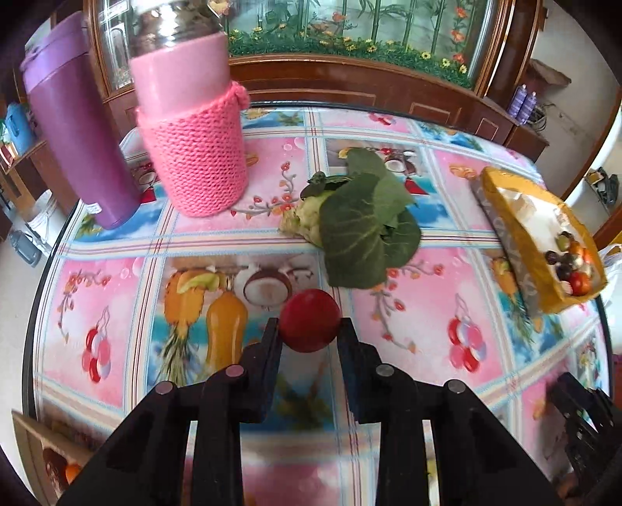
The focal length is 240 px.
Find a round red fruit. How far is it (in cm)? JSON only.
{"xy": [310, 321], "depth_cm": 10.4}
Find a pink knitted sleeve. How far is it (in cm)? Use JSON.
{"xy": [194, 156], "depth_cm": 13.9}
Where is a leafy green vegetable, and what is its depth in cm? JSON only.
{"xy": [362, 230], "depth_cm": 14.8}
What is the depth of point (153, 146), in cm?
12.5
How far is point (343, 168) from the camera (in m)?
0.234
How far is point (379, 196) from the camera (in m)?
0.165
